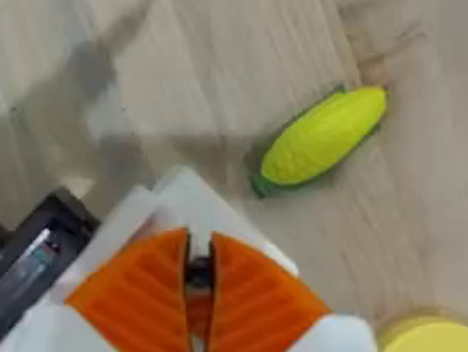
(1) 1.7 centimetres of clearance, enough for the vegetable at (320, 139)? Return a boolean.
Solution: False
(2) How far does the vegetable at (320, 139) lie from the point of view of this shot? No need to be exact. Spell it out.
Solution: Thirty-four centimetres
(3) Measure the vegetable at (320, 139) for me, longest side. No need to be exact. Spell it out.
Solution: Nine centimetres
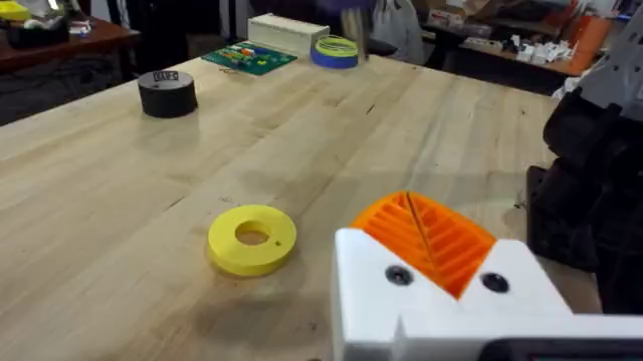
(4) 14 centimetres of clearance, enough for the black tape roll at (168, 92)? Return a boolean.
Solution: True
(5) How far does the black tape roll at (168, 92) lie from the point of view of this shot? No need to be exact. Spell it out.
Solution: Fifty-six centimetres
